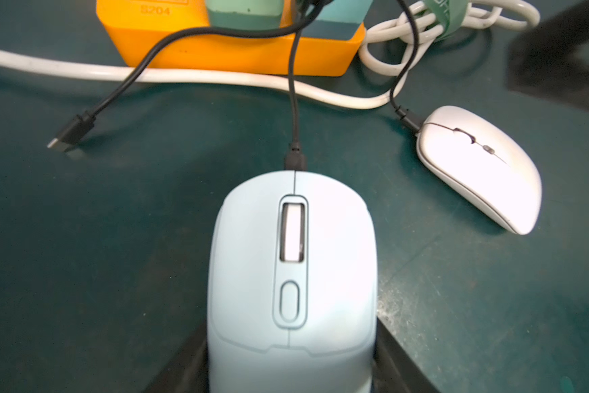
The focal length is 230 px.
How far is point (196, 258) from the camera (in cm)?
13.2
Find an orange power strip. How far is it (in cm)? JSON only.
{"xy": [137, 21], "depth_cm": 12.2}
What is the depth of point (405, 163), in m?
0.17
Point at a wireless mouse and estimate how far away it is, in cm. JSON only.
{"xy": [293, 265], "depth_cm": 7.0}
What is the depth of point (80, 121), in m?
0.12
